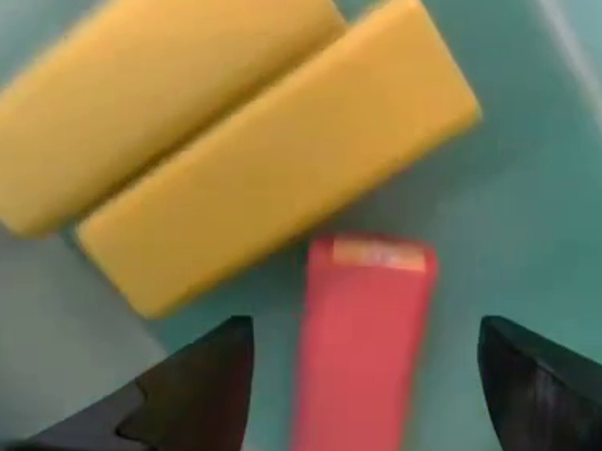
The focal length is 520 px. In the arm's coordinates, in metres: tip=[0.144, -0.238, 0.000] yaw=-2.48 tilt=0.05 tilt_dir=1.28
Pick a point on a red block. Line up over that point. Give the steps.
Red block: pixel (362, 392)
Going straight down, the gripper lands at: (373, 342)
Offset right in the picture: about -0.002 m
Offset up in the picture: about -0.010 m
Picture right, in the arm's axes = (cos(yaw), sin(yaw)) = (cos(-2.48), sin(-2.48)) = (-0.789, -0.614)
Picture up, in the arm's axes = (-sin(yaw), cos(yaw)) = (0.614, -0.789)
Move = offset right * picture right + offset up * picture up = -0.002 * (-0.789, -0.614) + (-0.010) * (0.614, -0.789) = (-0.005, 0.009) m
Goal = tip + move = (0.144, -0.238) + (-0.005, 0.009) = (0.139, -0.229) m
Length of the move = sqrt((-0.005)^2 + 0.009^2) = 0.010 m
Already lined up (within 0.02 m)? 0.010 < 0.02, so yes
